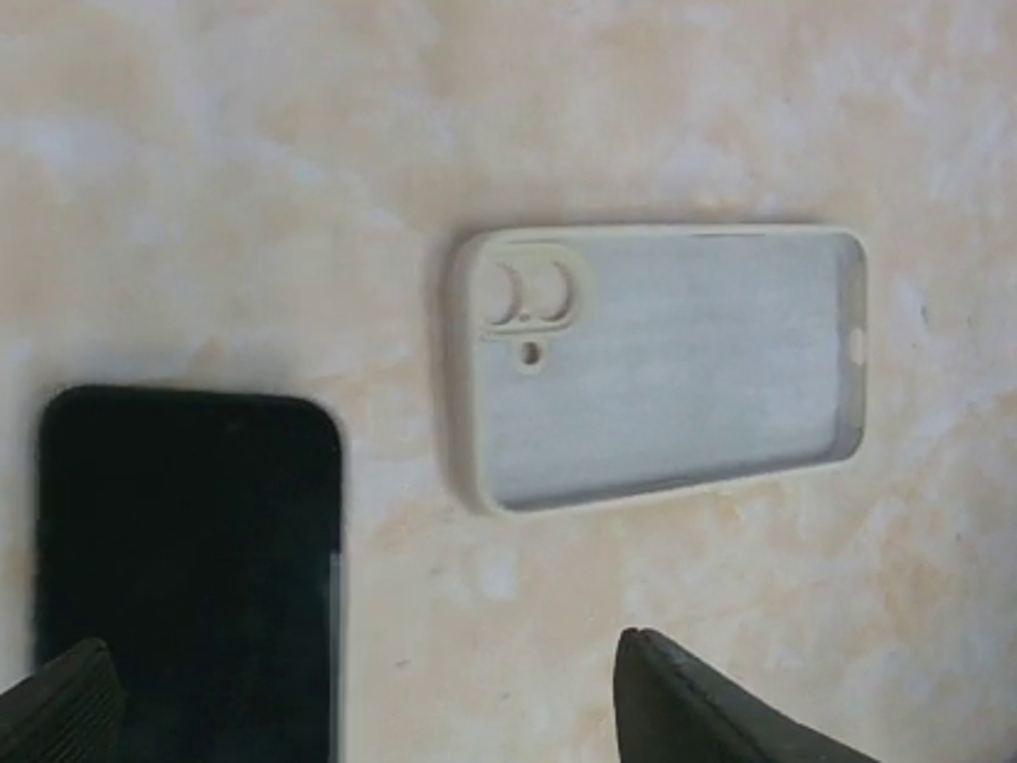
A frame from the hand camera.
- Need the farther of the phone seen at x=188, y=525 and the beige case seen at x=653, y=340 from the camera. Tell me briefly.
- Looks like the beige case.
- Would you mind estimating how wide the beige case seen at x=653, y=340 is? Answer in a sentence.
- I'd say 0.077 m.
